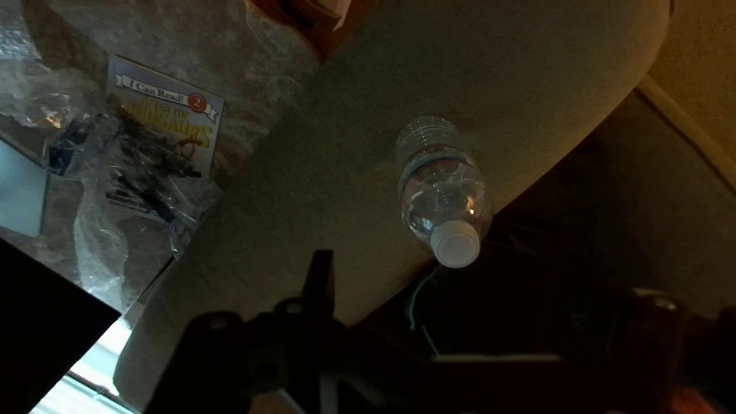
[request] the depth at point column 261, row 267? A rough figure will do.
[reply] 20 inches
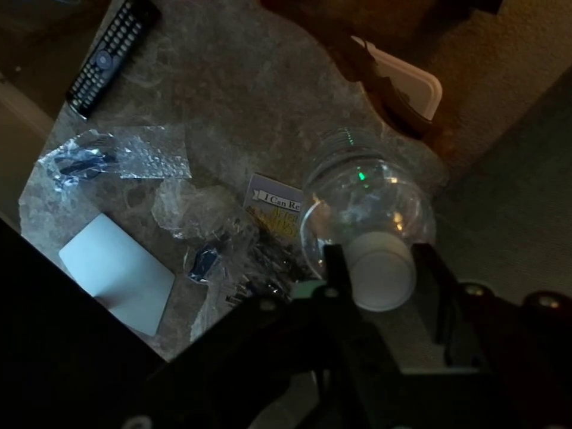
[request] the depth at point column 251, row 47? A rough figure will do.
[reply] 24 inches
